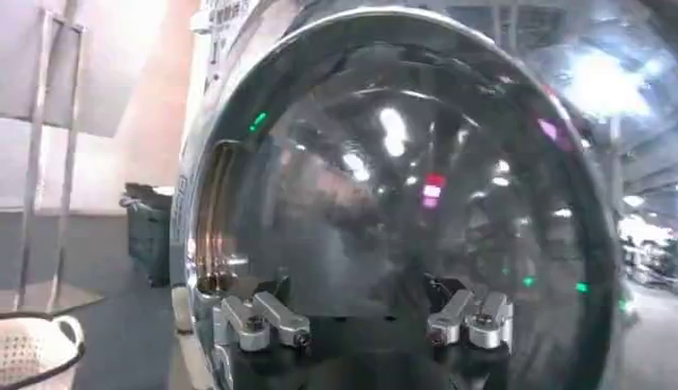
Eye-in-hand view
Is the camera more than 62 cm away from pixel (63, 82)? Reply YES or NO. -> YES.
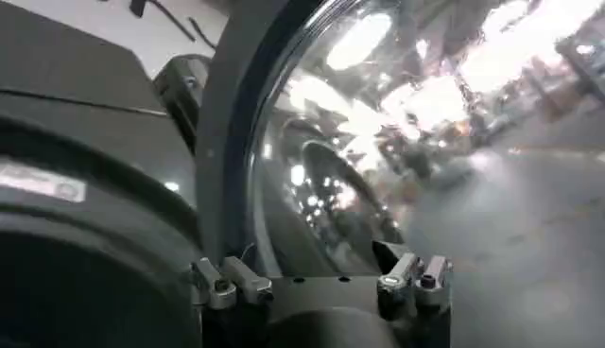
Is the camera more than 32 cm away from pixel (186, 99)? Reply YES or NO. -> YES.
